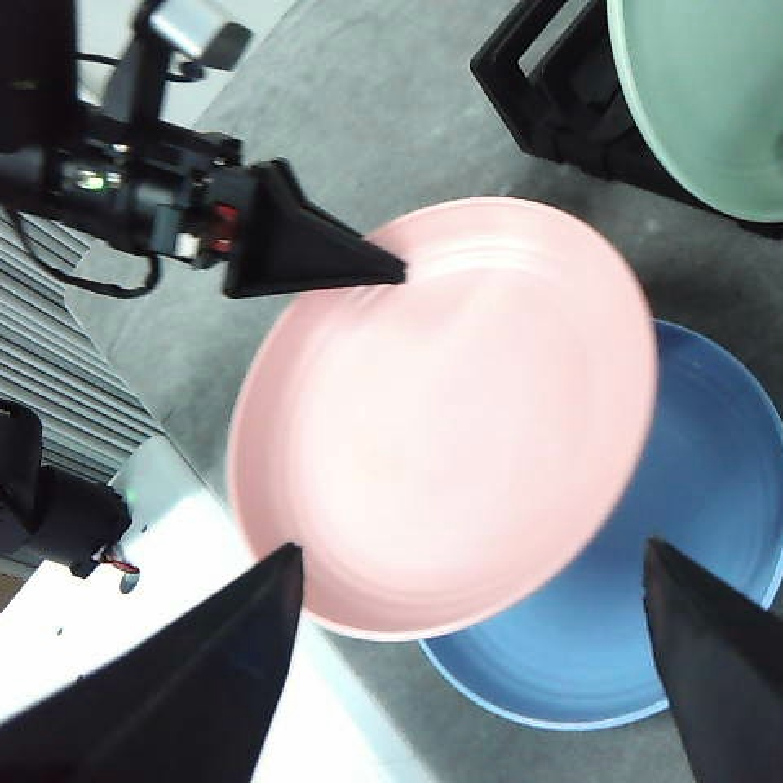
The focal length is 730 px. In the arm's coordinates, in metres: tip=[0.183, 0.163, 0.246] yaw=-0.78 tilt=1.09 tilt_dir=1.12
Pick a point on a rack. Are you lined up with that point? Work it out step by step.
Rack: pixel (563, 106)
Spot straight below the gripper: (778, 766)
Offset right in the image ≈ -0.029 m
Offset up in the image ≈ 0.349 m
Image right, in the arm's axes = (cos(yaw), sin(yaw)) = (cos(-0.78), sin(-0.78)) = (0.711, -0.703)
Image up, in the arm's axes = (-sin(yaw), cos(yaw)) = (0.703, 0.711)
Move = offset right * image right + offset up * image up = -0.029 * (0.711, -0.703) + 0.349 * (0.703, 0.711) = (0.225, 0.269) m
Target = tip + move = (0.183, 0.163) + (0.225, 0.269) = (0.408, 0.432) m
Length of the move = sqrt(0.225^2 + 0.269^2) = 0.351 m
Lined up (within 0.02 m)? 0.351 >= 0.02, so no
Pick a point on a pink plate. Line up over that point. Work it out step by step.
Pink plate: pixel (441, 410)
Spot straight below the gripper: (778, 766)
Offset right in the image ≈ -0.096 m
Offset up in the image ≈ 0.140 m
Image right, in the arm's axes = (cos(yaw), sin(yaw)) = (cos(-0.78), sin(-0.78)) = (0.711, -0.703)
Image up, in the arm's axes = (-sin(yaw), cos(yaw)) = (0.703, 0.711)
Move = offset right * image right + offset up * image up = -0.096 * (0.711, -0.703) + 0.140 * (0.703, 0.711) = (0.030, 0.167) m
Target = tip + move = (0.183, 0.163) + (0.030, 0.167) = (0.213, 0.330) m
Length of the move = sqrt(0.030^2 + 0.167^2) = 0.170 m
Lined up already (within 0.02 m)? 0.170 >= 0.02, so no
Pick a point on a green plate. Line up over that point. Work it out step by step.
Green plate: pixel (751, 97)
Spot straight below the gripper: (778, 766)
Offset right in the image ≈ 0.067 m (measured parallel to the ground, though from here the point appears left of the landing spot)
Offset up in the image ≈ 0.259 m
Image right, in the arm's axes = (cos(yaw), sin(yaw)) = (cos(-0.78), sin(-0.78)) = (0.711, -0.703)
Image up, in the arm's axes = (-sin(yaw), cos(yaw)) = (0.703, 0.711)
Move = offset right * image right + offset up * image up = 0.067 * (0.711, -0.703) + 0.259 * (0.703, 0.711) = (0.230, 0.137) m
Target = tip + move = (0.183, 0.163) + (0.230, 0.137) = (0.413, 0.300) m
Length of the move = sqrt(0.230^2 + 0.137^2) = 0.268 m
Lined up already (within 0.02 m)? 0.268 >= 0.02, so no
